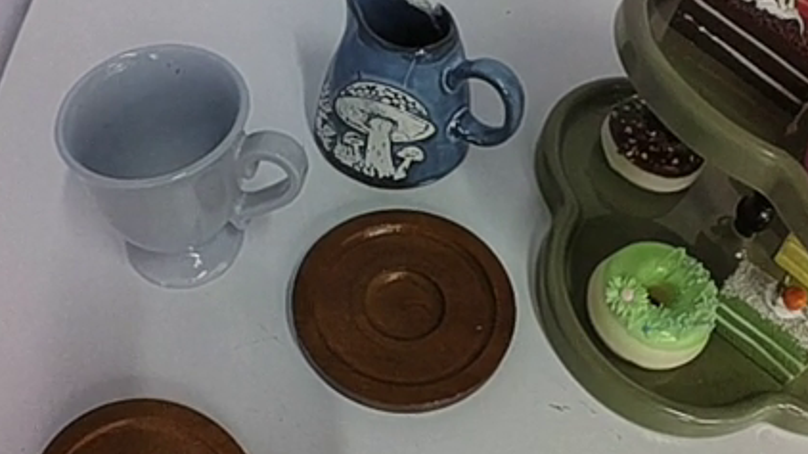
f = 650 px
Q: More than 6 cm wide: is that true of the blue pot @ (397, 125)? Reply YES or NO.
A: YES
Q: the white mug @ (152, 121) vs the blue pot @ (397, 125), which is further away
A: the blue pot
